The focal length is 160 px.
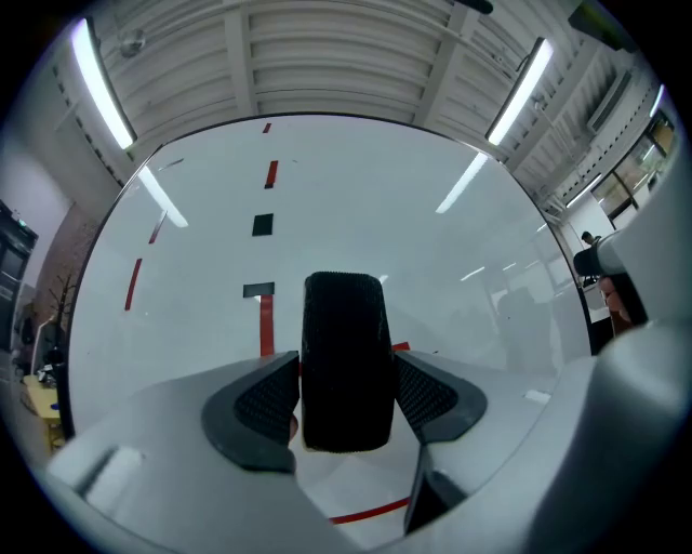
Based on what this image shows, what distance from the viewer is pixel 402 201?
0.656 feet

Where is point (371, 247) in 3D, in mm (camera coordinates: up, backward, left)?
(29, -163, -26)

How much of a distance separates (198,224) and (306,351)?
0.615ft

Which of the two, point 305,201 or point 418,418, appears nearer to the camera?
point 418,418

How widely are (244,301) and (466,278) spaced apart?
0.231 meters

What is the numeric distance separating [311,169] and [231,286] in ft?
0.606

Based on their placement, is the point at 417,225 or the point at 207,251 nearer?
the point at 207,251

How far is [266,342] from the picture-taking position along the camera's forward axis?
0.114 m

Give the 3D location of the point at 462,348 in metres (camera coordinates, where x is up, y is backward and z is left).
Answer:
(-0.072, -0.132, -0.114)

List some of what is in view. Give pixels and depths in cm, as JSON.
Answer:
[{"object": "whiteboard", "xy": [357, 184], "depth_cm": 20.1}, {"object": "eraser", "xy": [343, 325], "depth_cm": 10.1}]

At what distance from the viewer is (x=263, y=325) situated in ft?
0.392

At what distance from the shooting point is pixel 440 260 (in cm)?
17.0

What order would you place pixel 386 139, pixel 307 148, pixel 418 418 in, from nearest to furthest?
pixel 418 418
pixel 307 148
pixel 386 139

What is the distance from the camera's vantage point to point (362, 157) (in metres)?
0.234

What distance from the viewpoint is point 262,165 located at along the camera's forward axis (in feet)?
0.651

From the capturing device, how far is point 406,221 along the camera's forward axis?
0.609 feet

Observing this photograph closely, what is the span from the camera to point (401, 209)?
0.193 m
